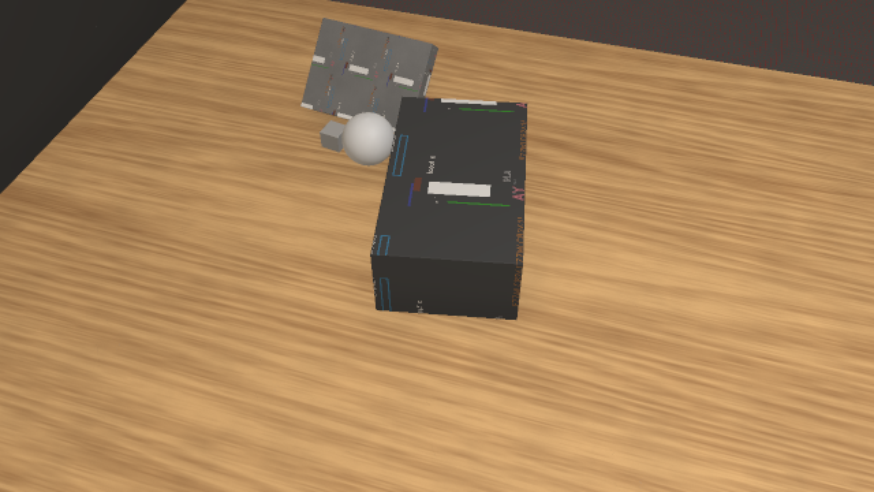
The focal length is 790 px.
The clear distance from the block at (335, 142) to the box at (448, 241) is 7 centimeters.
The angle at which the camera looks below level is 48°.
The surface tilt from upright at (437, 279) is 0°.
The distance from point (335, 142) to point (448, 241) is 25 centimeters.
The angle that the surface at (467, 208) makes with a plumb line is 90°.
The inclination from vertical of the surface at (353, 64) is 43°.
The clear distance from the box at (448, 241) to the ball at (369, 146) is 1 centimeter.
